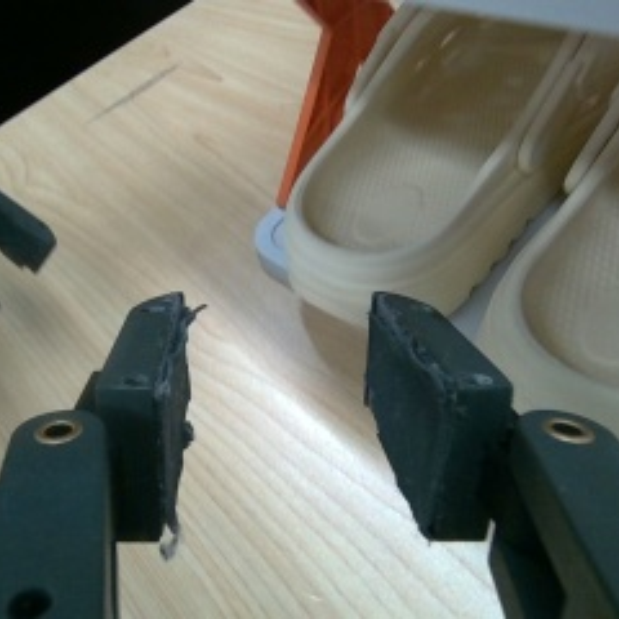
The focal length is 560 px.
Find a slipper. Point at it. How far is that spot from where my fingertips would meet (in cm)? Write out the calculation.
Where the fingertips would meet: pixel (278, 341), depth ≈ 11.2 cm
Slipper: pixel (429, 176), depth ≈ 25.8 cm
Forward = object depth − fingertip depth = 25.8 − 11.2 = 14.6 cm
Right of the fingertips ≈ 8.1 cm
Down from the fingertips ≈ -6.8 cm
Straight-line distance = √(forward² + right² + down²) = √(14.6² + 8.1² + (-6.8)²) = 18.0 cm
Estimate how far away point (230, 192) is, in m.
0.35
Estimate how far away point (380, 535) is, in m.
0.21
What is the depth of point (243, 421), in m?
0.25
